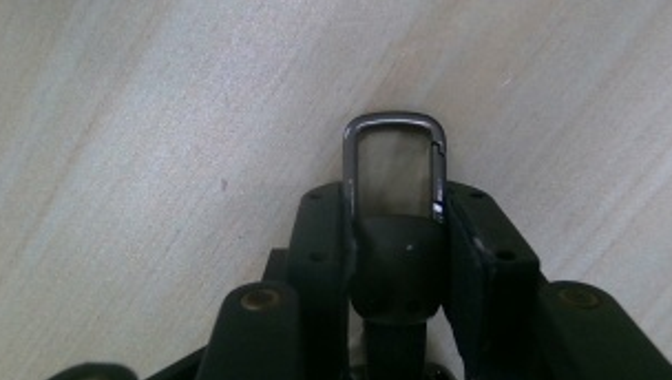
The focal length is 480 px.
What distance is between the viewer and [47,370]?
0.115 meters

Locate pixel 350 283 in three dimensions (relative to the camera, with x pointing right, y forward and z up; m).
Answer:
(0.002, 0.082, -0.016)

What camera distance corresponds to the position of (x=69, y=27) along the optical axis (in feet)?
0.324

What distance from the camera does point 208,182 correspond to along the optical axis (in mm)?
106

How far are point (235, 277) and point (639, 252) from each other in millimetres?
94

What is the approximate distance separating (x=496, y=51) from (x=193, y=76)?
64 millimetres

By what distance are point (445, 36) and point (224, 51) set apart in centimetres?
4.6

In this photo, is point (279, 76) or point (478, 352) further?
point (279, 76)

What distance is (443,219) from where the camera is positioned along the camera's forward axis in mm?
87

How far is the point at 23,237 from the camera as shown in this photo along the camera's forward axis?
0.108 metres

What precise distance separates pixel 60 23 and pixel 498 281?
3.85 inches

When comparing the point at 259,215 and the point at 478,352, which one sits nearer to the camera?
the point at 478,352

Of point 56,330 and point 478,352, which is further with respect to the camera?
point 56,330

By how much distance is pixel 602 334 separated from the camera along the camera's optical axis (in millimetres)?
61

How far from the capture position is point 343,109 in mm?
103

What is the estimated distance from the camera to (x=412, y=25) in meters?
0.099

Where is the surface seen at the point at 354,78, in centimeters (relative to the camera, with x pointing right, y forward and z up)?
(0.4, 10.1, 2.4)

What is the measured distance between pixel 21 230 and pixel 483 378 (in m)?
0.102

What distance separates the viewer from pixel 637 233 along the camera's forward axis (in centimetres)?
10.9

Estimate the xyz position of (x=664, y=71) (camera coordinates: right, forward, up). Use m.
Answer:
(0.071, 0.101, 0.026)

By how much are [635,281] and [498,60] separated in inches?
2.45
